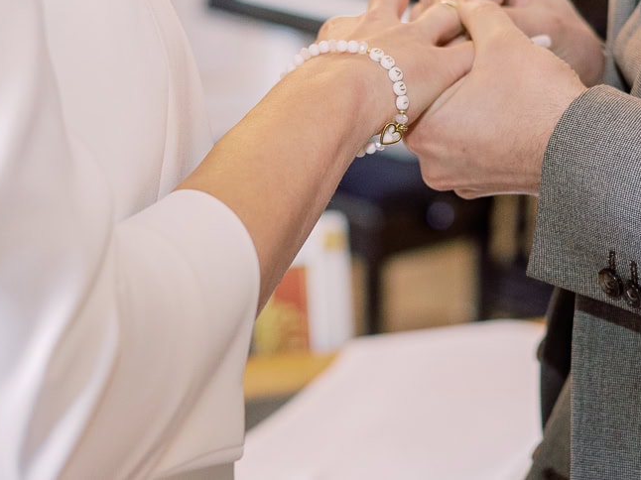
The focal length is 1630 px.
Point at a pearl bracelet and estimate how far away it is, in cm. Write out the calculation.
Location: (394, 75)
Opposite edges: (323, 40), (407, 131)
Size in pixels = √((407 − 323)² + (131 − 40)²) = 124 px
True size ≈ 6.7 cm
Distance from the camera = focal length × true size / size in pixels = 1630 × 6.7 / 124 = 88.1 cm
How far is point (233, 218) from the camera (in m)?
0.711
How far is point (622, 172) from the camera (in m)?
0.813
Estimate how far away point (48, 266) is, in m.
0.632
